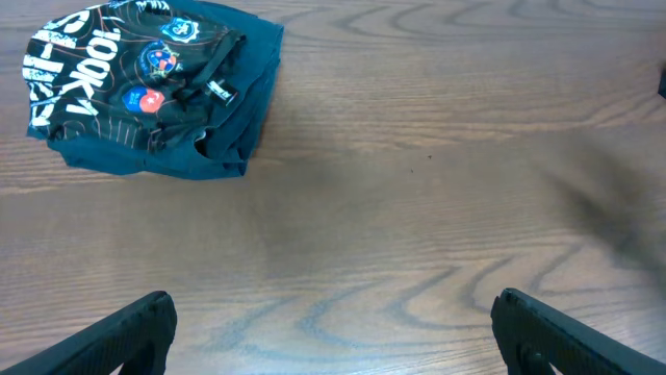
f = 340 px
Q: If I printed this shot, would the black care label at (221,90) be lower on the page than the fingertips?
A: No.
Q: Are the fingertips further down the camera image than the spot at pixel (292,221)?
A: Yes.
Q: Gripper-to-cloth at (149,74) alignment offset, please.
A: Move the gripper 8.1 inches to the left and 0.9 inches up.
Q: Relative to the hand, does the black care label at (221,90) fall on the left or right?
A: I'm going with left.
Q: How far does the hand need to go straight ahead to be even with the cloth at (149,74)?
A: 12.3 inches ahead.
